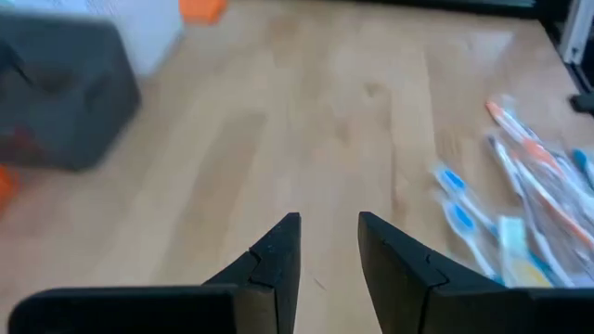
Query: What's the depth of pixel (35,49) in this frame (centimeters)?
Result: Roughly 34.6 cm
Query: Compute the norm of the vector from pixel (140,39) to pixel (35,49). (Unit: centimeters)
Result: Roughly 12.6 cm
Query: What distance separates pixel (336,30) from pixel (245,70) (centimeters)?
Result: Roughly 16.0 cm
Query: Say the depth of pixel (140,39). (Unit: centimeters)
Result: Roughly 33.9 cm
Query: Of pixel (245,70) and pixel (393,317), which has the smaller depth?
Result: Pixel (393,317)
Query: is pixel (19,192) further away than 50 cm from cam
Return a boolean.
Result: False
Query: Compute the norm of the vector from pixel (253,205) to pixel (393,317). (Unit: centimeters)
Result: Roughly 20.9 cm
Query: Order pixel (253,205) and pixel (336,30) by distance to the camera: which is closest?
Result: Pixel (253,205)
